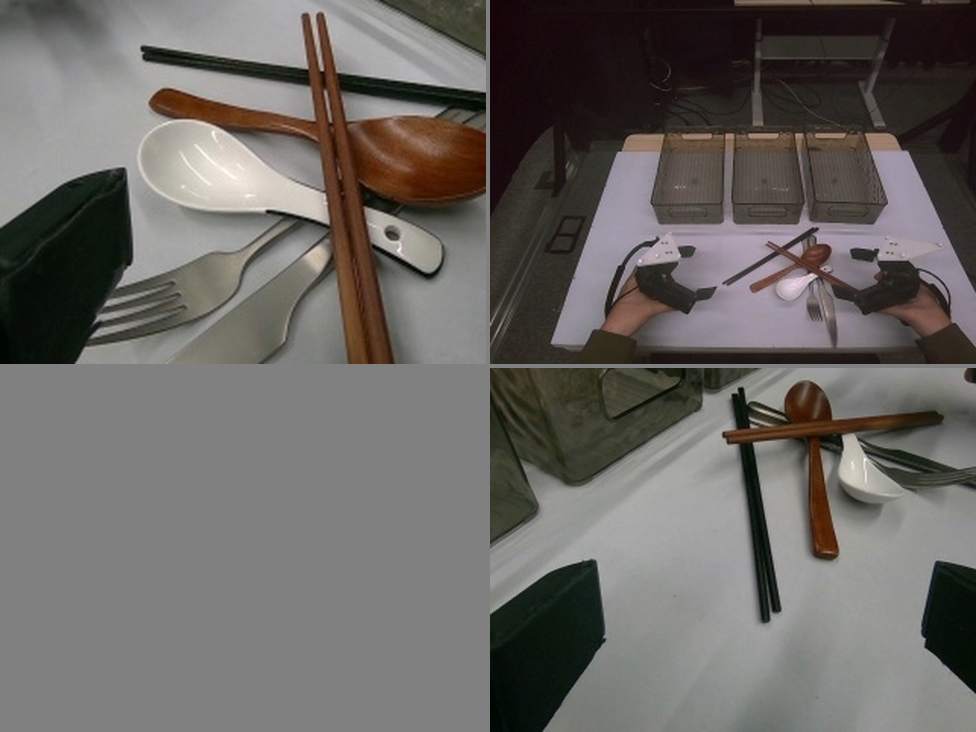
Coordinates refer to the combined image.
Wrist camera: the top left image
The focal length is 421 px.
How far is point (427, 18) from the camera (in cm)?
24.7
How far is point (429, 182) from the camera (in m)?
0.158
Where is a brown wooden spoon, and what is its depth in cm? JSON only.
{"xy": [421, 155], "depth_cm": 16.6}
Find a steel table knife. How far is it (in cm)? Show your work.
Location: (247, 332)
Opposite edges: (235, 308), (272, 355)
Span in pixels = sqrt((272 - 235)**2 + (355 - 308)**2) = 60 px
Actual span ~ 2.0 cm
Depth = focal length * actual span / span in pixels = 421 * 2.0 / 60 = 14.0 cm
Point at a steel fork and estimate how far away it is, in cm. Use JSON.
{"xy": [199, 289], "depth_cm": 16.0}
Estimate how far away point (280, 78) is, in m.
0.238
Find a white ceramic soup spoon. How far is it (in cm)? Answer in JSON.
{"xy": [209, 172], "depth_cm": 18.6}
